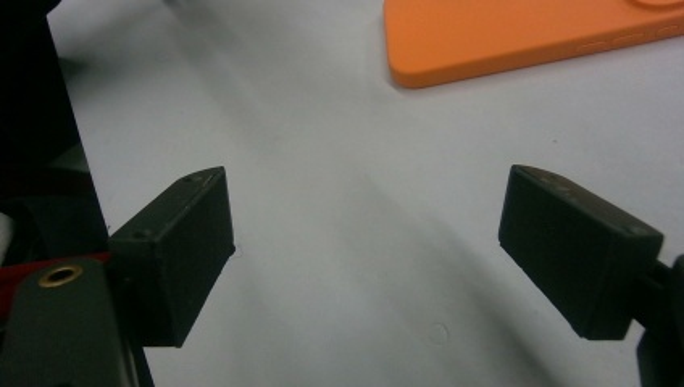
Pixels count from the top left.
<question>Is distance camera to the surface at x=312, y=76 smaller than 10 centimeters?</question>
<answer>no</answer>
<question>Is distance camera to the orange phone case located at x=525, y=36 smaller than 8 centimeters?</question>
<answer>no</answer>
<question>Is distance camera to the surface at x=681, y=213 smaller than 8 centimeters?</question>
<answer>no</answer>
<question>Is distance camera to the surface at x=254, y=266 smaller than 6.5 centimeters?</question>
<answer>no</answer>
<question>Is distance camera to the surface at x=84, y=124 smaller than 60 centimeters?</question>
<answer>yes</answer>
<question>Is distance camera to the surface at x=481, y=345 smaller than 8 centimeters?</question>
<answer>no</answer>
